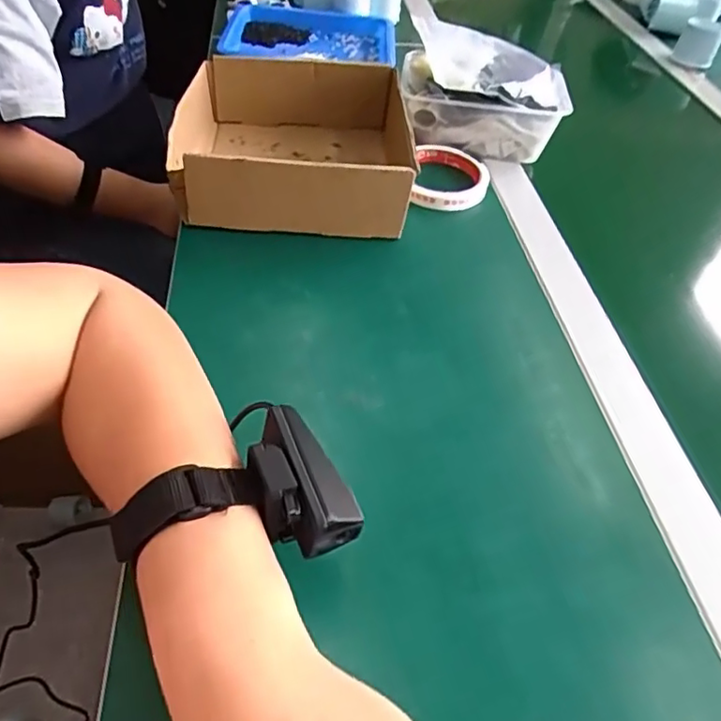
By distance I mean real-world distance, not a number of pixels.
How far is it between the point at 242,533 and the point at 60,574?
82.3cm

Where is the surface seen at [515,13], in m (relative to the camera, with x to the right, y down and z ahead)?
(0.330, -0.741, 1.216)

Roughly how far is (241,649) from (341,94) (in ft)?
1.704

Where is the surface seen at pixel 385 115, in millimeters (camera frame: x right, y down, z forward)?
(27, -259, 604)

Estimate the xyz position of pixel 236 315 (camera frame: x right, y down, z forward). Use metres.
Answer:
(-0.091, -0.034, 0.425)

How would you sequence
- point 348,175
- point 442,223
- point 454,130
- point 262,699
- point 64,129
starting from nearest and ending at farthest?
point 262,699
point 348,175
point 442,223
point 454,130
point 64,129

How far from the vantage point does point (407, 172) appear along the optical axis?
0.457 m

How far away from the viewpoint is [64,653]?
89.0 centimetres

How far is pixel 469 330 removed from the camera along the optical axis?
1.483 ft

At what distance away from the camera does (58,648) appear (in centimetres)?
89.2

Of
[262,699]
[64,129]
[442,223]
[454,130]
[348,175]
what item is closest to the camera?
[262,699]

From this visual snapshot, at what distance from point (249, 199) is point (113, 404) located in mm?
207

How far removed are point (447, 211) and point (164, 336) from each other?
1.023 feet

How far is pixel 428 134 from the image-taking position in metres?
0.591

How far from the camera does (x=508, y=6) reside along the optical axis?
3.866ft

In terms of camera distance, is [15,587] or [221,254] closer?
[221,254]

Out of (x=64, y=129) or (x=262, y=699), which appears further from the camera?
(x=64, y=129)

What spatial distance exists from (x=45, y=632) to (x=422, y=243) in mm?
822

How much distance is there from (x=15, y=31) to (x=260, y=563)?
0.570m

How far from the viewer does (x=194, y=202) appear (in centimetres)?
45.1

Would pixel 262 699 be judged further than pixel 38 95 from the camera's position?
No

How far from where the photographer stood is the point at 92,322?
0.317 metres

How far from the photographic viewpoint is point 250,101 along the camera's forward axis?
1.879 feet
